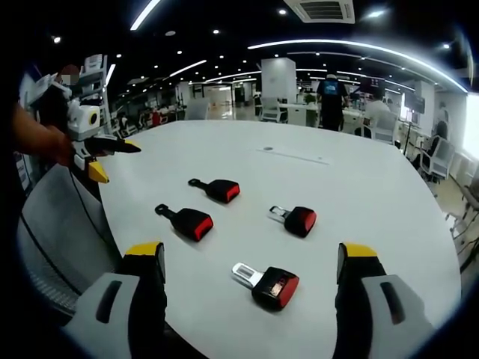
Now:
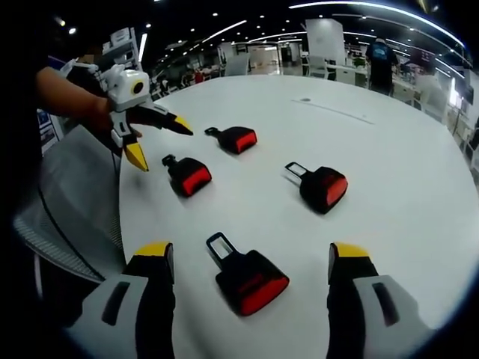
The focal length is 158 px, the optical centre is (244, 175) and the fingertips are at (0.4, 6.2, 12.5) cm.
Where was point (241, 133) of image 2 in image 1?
[229, 186]
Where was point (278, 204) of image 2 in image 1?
[271, 238]
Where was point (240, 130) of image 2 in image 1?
[226, 183]
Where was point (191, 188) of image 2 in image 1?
[199, 234]
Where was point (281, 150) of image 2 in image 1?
[260, 197]
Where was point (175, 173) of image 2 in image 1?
[180, 223]
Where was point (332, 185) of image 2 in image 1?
[307, 218]
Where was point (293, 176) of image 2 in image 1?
[277, 216]
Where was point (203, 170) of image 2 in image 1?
[208, 219]
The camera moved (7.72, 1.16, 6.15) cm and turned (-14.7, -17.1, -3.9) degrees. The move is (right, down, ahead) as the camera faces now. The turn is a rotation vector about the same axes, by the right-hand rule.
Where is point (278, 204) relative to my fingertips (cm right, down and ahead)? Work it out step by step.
In image 1: (271, 238)
Lens distortion: small
With the camera's turn undone = (271, 238) rotated by (14.7, 17.1, 3.9) degrees = (317, 201)
Shift in x = 317 − 278 = 39 px
Pixels from centre = 317 − 244 = 73 px
Depth = (focal length × move right − pixels from centre × move ahead) / shift = (158 × 7.72 − 73 × 6.15) / 39 = (1219.76 − 448.95) / 39 = 770.81 / 39 = 19.8 cm
Right of the camera ≈ 4.4 cm
Down from the camera ≈ 3.7 cm
Offset = (right, down, depth) − fingertips = (4.4, 3.7, 19.8) − (0.4, 6.2, 12.5) = (4.0, -2.5, 7.3) cm
Between the fingers? no
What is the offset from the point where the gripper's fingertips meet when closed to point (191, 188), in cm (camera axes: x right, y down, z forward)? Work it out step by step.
In image 1: (199, 234)
Lens distortion: small
With the camera's turn undone = (199, 234) rotated by (14.7, 17.1, 3.9) degrees = (246, 188)
Shift in x = 246 − 191 = 55 px
Pixels from centre = 246 − 244 = 2 px
Depth = (focal length × move right − pixels from centre × move ahead) / shift = (158 × 7.72 − 2 × 6.15) / 55 = (1219.76 − 12.3) / 55 = 1207.46 / 55 = 22.0 cm
Right of the camera ≈ -7.7 cm
Down from the camera ≈ 1.9 cm
Offset = (right, down, depth) − fingertips = (-7.7, 1.9, 22.0) − (0.4, 6.2, 12.5) = (-8.1, -4.3, 9.5) cm
Between the fingers? no
